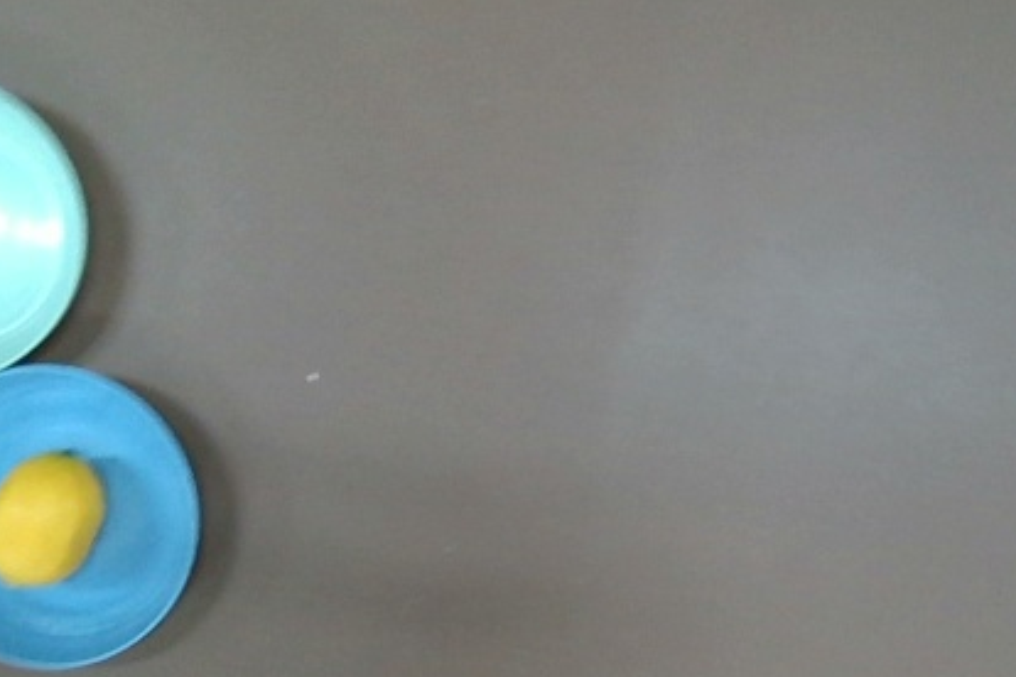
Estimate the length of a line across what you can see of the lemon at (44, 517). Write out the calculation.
Physical span ~ 8.9 cm
Endpoints: (10, 585), (75, 456)
Span in pixels = sqrt((75 - 10)**2 + (585 - 456)**2) = 144 px
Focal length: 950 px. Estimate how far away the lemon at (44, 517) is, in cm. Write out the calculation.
Depth = focal length * physical span / span in pixels = 950 * 8.9 / 144 = 58.7 cm
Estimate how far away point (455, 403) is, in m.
0.623
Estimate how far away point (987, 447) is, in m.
0.613
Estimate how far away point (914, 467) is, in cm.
61.5
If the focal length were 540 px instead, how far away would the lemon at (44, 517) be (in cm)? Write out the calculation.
Depth = focal length * physical span / span in pixels = 540 * 8.9 / 144 = 33.4 cm
